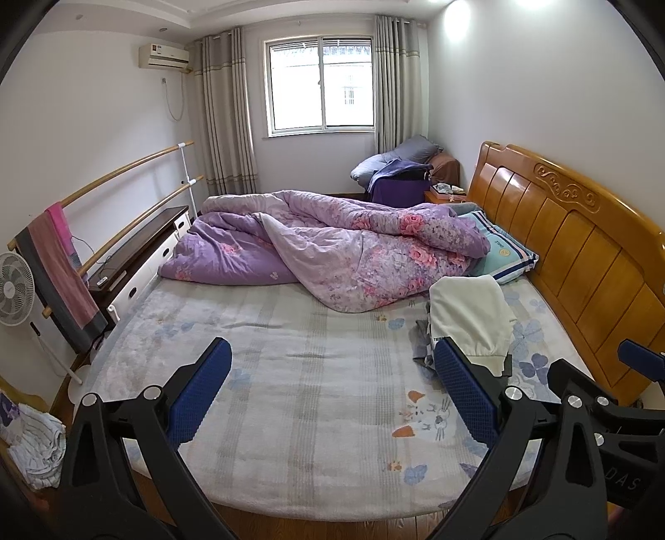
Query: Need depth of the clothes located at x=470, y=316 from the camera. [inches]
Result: 30.8
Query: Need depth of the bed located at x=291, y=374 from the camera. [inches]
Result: 31.7
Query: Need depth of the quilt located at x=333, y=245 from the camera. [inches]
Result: 46.0
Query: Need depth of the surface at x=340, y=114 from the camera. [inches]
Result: 116.6
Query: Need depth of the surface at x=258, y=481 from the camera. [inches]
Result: 19.9
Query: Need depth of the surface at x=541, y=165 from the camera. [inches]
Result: 37.5
